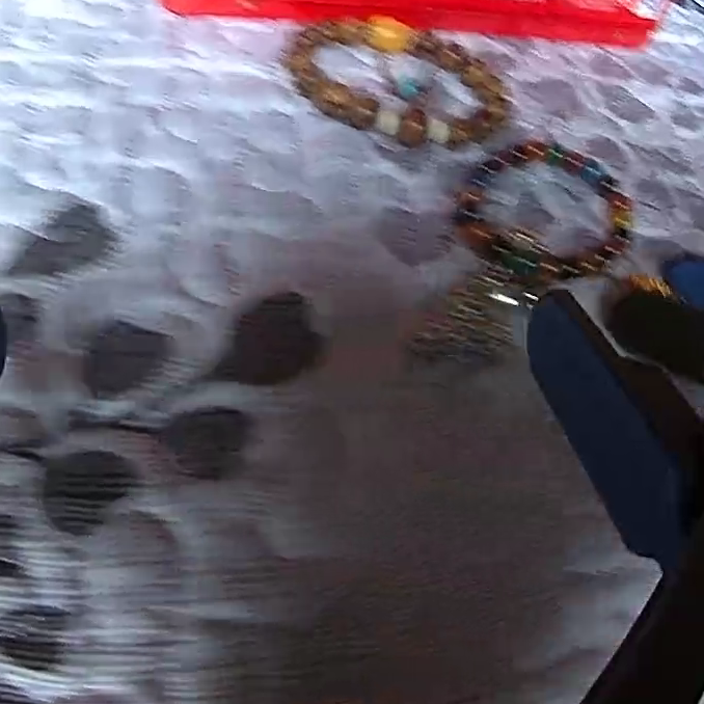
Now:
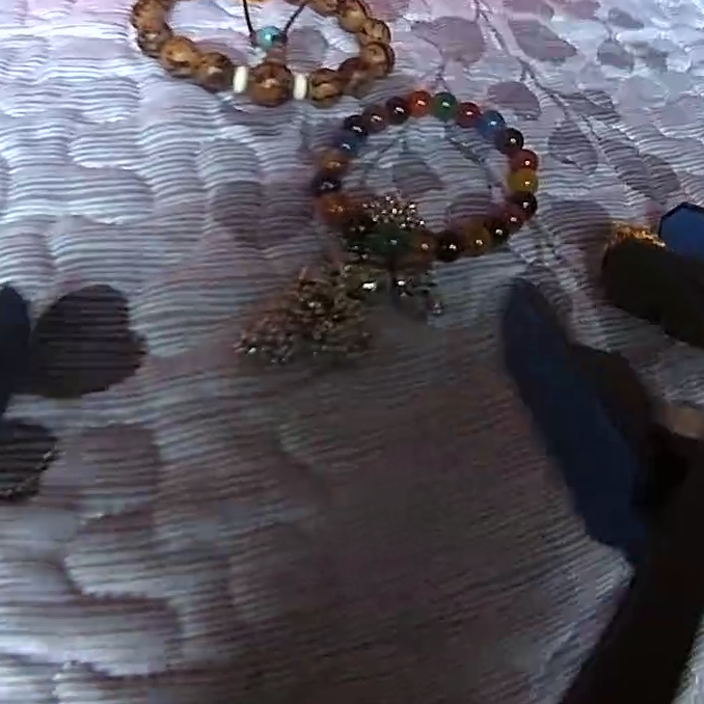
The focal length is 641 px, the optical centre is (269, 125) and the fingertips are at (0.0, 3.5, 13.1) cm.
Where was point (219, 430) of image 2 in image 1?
[392, 418]
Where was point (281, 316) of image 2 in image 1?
[438, 322]
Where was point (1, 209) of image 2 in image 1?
[183, 221]
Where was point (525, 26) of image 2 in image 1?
[612, 90]
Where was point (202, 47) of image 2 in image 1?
[355, 92]
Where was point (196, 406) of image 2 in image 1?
[372, 397]
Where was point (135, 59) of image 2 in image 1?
[291, 98]
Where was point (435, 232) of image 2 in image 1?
[558, 256]
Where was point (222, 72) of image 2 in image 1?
[372, 114]
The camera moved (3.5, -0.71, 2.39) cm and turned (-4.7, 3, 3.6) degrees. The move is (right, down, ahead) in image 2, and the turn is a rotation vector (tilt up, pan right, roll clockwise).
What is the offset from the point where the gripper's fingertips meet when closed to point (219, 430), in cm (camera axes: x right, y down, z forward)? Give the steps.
Match in image 1: (392, 418)
Lens distortion: too large to triangulate
Depth by eye ≈ 11.6 cm
Right of the camera ≈ -1.0 cm
Down from the camera ≈ 6.0 cm
Offset = (right, down, depth) - fingertips = (-1.0, 6.0, 11.6) - (0.0, 3.5, 13.1) = (-1.0, 2.5, -1.5) cm
Would the fingertips close on that exact spot? no
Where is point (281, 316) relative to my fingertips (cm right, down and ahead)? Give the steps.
Match in image 1: (438, 322)
Lens distortion: too large to triangulate
Depth by eye ≈ 13.5 cm
Right of the camera ≈ 0.3 cm
Down from the camera ≈ 4.2 cm
Offset = (right, down, depth) - fingertips = (0.3, 4.2, 13.5) - (0.0, 3.5, 13.1) = (0.3, 0.7, 0.4) cm
Would the fingertips close on that exact spot? yes
